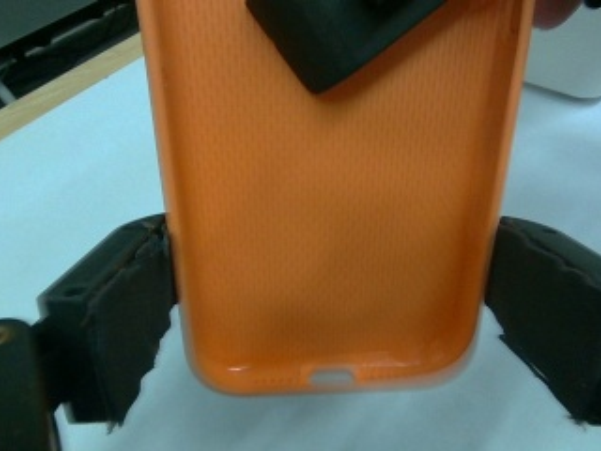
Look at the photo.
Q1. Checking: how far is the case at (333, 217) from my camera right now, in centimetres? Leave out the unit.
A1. 9.3

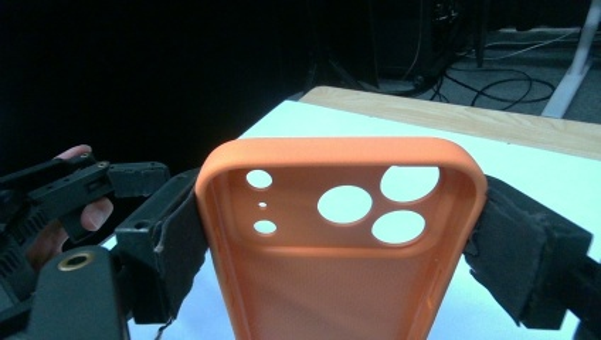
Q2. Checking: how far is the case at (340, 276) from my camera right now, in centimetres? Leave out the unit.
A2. 9.7

